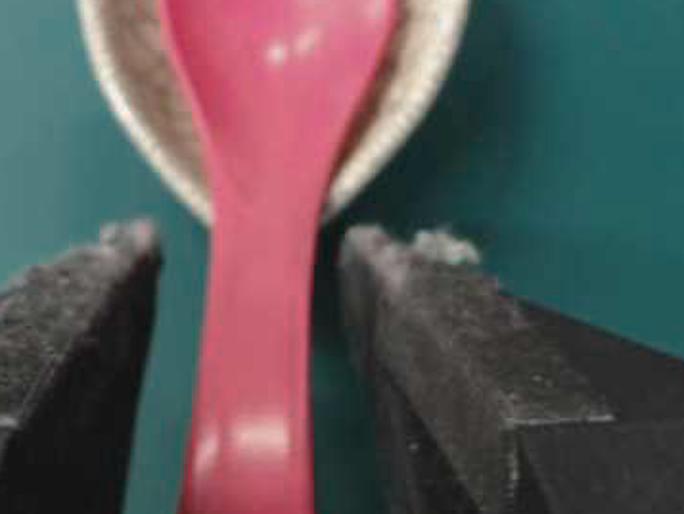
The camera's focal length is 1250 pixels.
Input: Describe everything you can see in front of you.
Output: A pink spoon rests on a speckled, cream-colored dish, with its handle extending toward me between my two dark gripper fingers. Everything is set against a plain teal-green surface. The view is somewhat blurry.
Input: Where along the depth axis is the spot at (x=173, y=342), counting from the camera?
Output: 19.8cm
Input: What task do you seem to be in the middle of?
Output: I seem to be lining up my open gripper to grasp the handle of a pink spoon.
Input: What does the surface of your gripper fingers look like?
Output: They are dark and rough-looking, with worn, pale, fuzzy bits near the tips.
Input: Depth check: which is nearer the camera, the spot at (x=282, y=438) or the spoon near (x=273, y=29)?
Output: the spot at (x=282, y=438)
